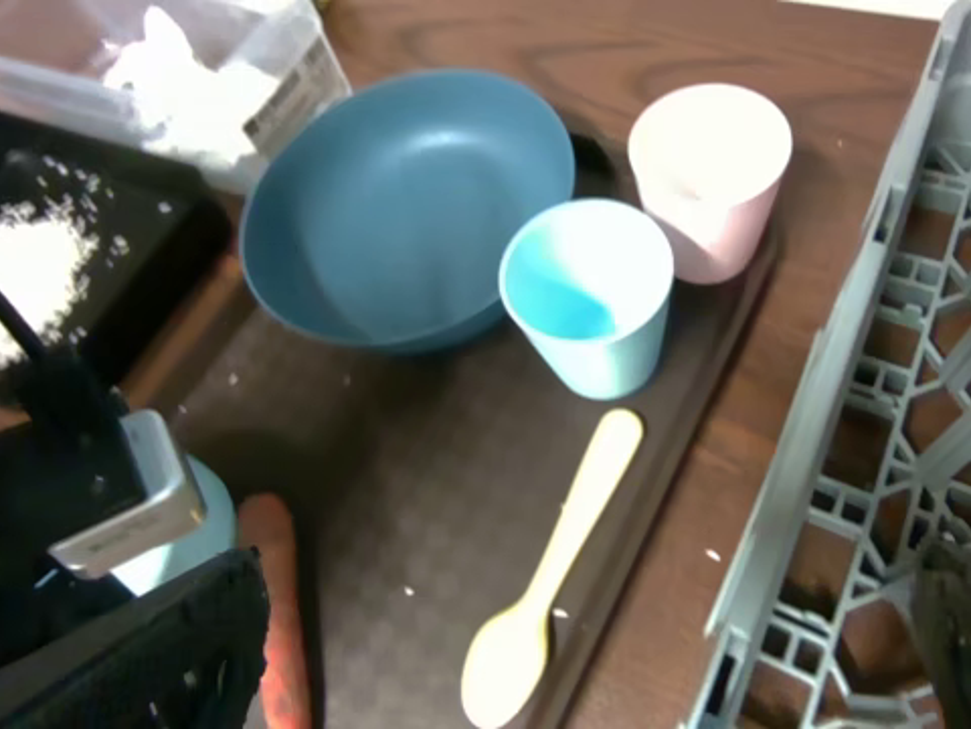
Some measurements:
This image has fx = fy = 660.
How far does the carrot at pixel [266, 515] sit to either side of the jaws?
left by 157 mm
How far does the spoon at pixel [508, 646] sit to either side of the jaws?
left by 31 mm
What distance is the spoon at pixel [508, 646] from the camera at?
296 mm
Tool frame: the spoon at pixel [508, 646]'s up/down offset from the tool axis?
down by 169 mm
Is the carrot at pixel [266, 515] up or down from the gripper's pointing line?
down
